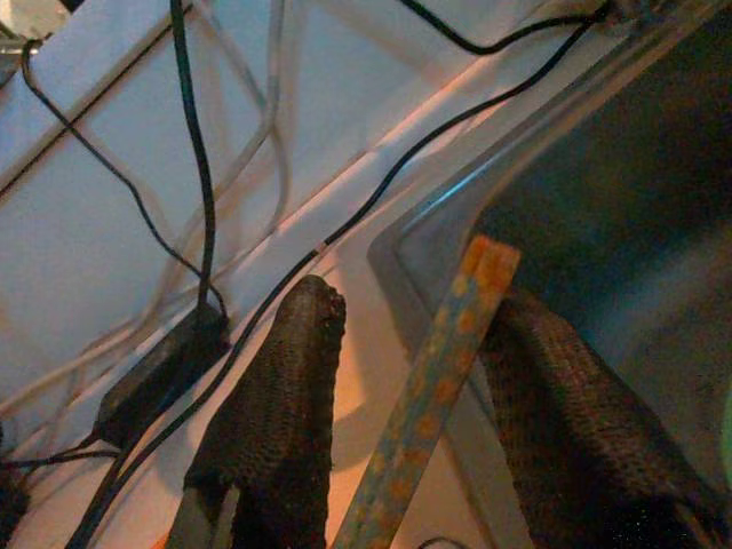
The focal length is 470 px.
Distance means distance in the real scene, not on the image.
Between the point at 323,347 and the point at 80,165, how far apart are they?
0.349 metres

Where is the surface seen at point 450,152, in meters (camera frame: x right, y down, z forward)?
(0.064, -0.102, 0.371)

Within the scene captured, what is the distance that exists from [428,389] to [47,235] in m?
0.393

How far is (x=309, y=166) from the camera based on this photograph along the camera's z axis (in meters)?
0.395

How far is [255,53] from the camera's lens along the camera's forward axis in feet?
1.095

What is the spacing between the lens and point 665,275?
0.349 m

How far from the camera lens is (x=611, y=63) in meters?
0.314

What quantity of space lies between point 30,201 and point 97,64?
0.125 metres

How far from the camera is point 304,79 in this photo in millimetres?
354

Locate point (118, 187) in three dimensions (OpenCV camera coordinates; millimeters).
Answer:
(-197, -72, 358)

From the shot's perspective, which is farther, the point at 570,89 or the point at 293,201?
the point at 293,201

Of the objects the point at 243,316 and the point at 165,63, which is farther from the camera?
the point at 243,316

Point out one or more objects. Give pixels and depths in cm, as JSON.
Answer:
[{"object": "thin orange-and-blue stick", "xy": [439, 379], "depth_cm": 8.6}]

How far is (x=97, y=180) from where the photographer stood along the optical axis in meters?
0.351

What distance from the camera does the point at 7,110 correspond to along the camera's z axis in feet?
0.999

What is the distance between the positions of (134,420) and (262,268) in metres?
0.170

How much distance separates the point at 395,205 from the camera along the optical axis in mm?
374
